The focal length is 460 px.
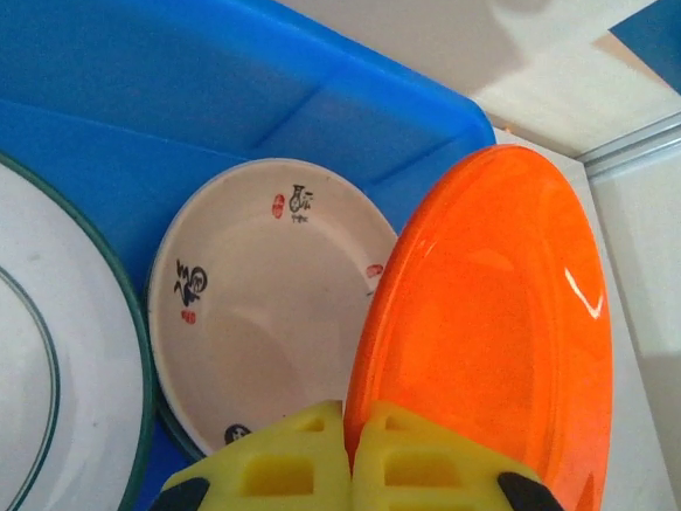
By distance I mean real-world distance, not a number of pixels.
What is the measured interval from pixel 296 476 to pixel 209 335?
135 millimetres

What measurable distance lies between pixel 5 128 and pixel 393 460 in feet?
0.642

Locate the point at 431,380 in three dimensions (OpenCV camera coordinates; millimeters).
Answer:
(25, 35, 126)

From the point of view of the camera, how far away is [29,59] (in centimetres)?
16.3

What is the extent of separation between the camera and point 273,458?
7.1cm

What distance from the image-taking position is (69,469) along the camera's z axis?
0.149 metres

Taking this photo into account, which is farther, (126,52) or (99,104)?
(99,104)

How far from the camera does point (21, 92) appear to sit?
17.8cm

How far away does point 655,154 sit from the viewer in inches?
22.86

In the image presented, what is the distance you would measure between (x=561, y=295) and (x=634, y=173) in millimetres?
555

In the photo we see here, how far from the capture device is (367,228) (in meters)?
0.255

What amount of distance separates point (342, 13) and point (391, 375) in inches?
11.04

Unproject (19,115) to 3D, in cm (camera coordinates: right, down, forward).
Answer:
(-12.9, -5.6, 18.4)

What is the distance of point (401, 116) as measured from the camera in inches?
9.30

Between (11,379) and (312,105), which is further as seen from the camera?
(312,105)

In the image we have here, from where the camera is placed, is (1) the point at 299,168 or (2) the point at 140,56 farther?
(1) the point at 299,168

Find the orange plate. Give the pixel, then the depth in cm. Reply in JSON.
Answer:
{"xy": [498, 326], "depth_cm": 14.8}

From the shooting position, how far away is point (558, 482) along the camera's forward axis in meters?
0.164

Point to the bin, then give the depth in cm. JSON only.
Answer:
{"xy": [147, 69], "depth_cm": 17.7}
